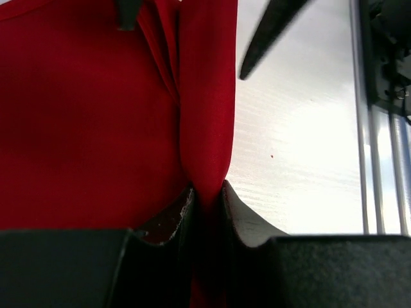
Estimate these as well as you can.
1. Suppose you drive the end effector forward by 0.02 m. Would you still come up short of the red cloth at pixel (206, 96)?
yes
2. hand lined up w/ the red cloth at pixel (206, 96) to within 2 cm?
no
